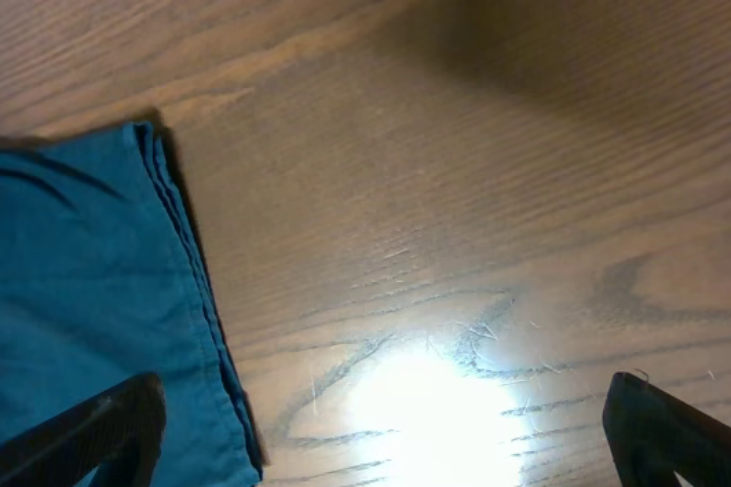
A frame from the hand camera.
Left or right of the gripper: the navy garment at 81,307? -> Left
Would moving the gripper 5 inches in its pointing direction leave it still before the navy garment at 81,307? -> Yes
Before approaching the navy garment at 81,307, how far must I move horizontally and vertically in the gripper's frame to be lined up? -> Left 8.9 inches / down 4.3 inches
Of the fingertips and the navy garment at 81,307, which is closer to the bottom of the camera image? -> The fingertips
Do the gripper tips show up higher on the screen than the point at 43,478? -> Yes
